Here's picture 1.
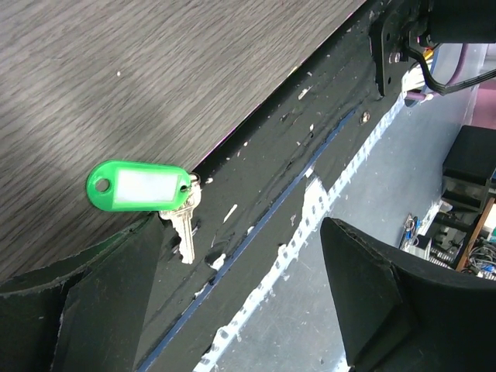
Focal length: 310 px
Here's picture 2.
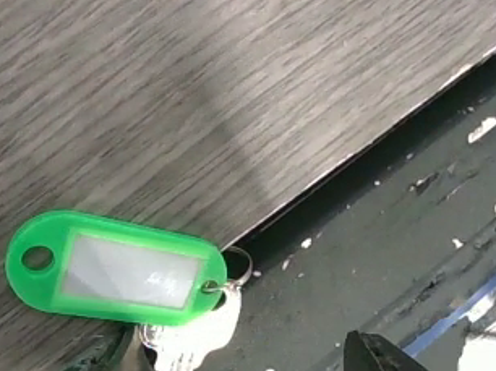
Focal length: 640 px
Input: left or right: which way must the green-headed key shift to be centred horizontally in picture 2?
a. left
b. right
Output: b
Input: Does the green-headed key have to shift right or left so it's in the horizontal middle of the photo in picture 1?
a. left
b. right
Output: b
